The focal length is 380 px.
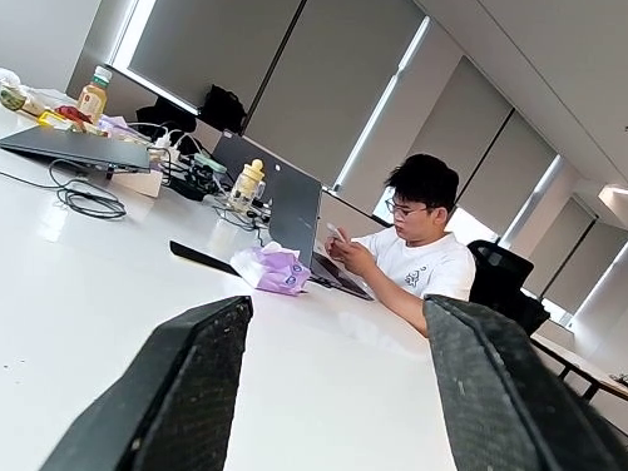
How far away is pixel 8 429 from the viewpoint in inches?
8.27

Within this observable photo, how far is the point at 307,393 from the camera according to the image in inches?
16.17

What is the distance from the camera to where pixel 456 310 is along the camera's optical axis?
0.265 feet

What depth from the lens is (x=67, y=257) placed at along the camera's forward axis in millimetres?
437

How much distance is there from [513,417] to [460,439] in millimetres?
24

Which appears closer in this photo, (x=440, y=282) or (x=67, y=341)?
(x=67, y=341)

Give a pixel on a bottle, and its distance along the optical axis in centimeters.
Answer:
(97, 90), 112.1 centimeters

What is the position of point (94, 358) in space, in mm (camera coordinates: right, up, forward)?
(-174, -99, 300)

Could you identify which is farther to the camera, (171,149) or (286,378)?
(171,149)

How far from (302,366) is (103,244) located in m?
0.310

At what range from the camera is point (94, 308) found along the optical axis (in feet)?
1.204

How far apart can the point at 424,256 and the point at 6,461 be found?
117.5 cm

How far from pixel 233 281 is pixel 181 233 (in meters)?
0.174

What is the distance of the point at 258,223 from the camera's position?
1.273m

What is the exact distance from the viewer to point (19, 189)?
556 millimetres

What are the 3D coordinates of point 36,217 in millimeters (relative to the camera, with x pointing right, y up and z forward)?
(-348, 21, 498)

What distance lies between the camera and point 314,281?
3.069ft

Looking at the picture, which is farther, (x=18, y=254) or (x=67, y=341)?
(x=18, y=254)
